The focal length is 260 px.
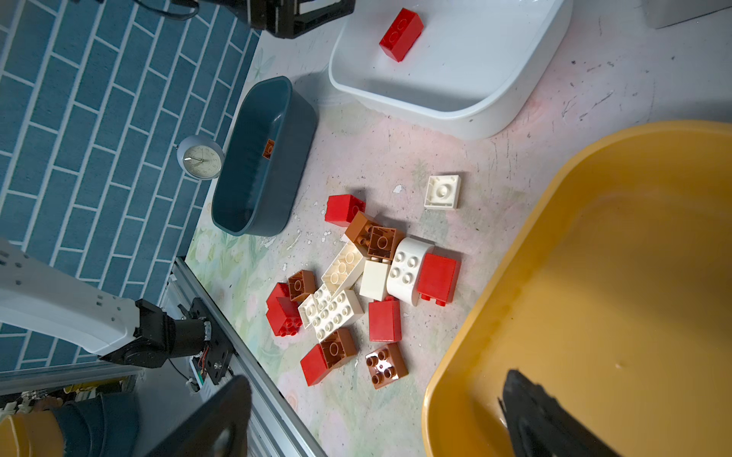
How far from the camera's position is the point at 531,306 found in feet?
0.686

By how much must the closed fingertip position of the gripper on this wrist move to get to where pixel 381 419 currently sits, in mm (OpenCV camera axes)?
(10, 127, 176)

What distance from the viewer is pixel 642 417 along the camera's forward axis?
0.536ft

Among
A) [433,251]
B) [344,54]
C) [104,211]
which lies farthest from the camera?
[104,211]

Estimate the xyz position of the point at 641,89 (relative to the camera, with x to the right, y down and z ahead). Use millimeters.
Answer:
(205, -107, 197)

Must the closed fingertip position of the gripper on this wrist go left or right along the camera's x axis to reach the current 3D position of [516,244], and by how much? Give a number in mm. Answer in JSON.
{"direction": "right", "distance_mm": 94}

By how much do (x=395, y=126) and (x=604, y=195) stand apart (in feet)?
0.742

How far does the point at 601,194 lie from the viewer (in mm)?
190

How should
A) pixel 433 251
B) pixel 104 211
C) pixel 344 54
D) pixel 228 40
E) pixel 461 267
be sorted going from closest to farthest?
1. pixel 461 267
2. pixel 433 251
3. pixel 344 54
4. pixel 104 211
5. pixel 228 40

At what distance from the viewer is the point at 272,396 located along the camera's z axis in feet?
1.226

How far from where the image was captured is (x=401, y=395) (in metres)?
0.262

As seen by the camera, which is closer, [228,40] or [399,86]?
[399,86]

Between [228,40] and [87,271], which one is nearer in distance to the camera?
[87,271]

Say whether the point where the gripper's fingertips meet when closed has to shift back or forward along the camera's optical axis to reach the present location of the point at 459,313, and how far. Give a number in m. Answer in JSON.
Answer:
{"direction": "forward", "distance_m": 0.149}

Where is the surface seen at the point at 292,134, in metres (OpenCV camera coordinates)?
(-0.120, -0.147, 0.389)

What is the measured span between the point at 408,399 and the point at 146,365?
1.343 feet

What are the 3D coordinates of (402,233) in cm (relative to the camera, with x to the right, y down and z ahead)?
(3.4, -0.5, 28.9)

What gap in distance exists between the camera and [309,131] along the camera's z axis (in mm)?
417

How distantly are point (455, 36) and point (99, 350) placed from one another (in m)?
0.586

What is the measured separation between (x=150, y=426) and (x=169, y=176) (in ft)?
1.822

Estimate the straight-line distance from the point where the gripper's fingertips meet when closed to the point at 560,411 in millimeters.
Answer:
59

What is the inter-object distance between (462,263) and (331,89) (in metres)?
0.348

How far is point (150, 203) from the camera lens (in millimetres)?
632

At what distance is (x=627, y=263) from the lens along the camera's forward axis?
7.09 inches

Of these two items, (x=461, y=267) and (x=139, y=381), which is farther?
(x=139, y=381)

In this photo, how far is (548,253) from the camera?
204mm

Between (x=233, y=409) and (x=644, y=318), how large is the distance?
0.795 ft
